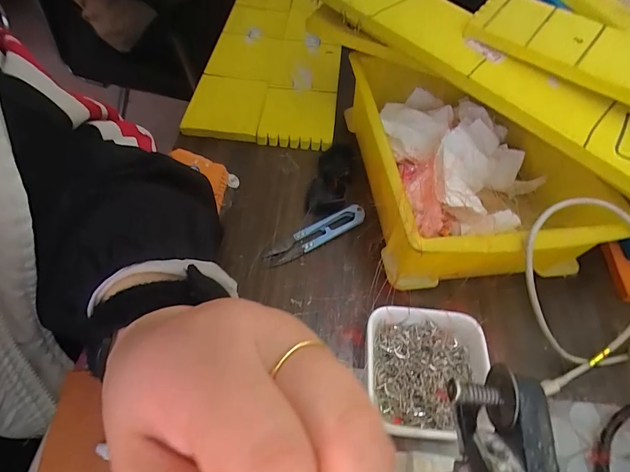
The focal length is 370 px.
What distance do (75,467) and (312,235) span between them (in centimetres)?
23.0

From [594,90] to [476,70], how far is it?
0.296 ft

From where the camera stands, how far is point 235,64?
0.644m

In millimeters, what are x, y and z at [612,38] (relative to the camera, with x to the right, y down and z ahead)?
(241, -160, 298)

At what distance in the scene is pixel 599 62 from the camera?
289 millimetres

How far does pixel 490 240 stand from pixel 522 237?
0.025 meters

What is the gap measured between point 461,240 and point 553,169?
6.32 inches

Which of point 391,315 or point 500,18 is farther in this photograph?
point 500,18

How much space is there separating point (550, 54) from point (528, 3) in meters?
0.064

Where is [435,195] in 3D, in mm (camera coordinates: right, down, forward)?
(100, -33, 305)

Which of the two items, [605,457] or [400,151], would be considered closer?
[605,457]

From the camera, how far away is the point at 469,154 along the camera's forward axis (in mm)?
326

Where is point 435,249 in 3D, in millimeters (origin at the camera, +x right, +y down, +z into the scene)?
(81, 9, 247)

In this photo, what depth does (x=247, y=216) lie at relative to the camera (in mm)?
352

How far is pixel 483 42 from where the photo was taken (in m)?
0.306

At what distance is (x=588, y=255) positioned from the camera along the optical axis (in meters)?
0.331

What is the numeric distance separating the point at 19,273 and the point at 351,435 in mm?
221

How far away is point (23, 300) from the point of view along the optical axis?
0.231 metres

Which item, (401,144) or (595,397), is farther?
(401,144)

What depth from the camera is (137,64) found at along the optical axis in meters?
0.840

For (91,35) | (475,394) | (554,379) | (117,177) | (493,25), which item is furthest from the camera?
(91,35)

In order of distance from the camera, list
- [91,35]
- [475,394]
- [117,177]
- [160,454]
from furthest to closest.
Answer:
[91,35] → [117,177] → [475,394] → [160,454]

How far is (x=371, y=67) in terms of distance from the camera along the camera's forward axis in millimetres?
361
